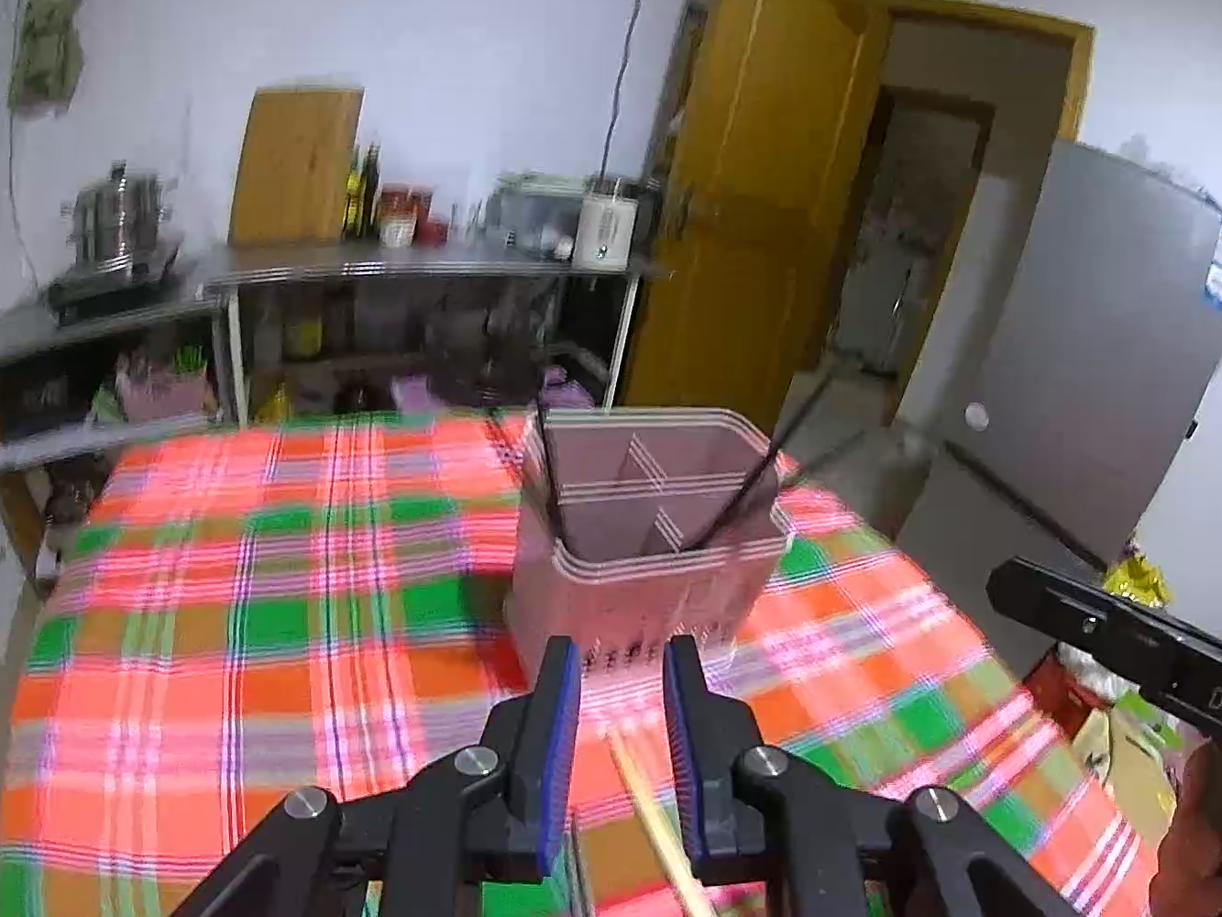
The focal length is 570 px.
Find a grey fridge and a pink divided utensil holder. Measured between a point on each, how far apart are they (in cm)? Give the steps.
Grey fridge: pixel (1091, 360), depth: about 80.2 cm
Pink divided utensil holder: pixel (651, 580), depth: about 28.7 cm
Gap in the image plane: about 96.1 cm
Depth gap = 80.2 - 28.7 = 51.5 cm
Total distance = sqrt(gap in the image plane^2 + depth gap^2) = sqrt(96.1^2 + 51.5^2) = 109.0 cm
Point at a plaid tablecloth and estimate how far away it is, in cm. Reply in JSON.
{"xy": [265, 599], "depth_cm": 32.0}
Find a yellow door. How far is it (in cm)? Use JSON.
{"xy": [752, 168], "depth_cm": 149.7}
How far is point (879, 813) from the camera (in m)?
0.07
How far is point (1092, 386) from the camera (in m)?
0.81
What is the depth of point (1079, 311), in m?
0.80
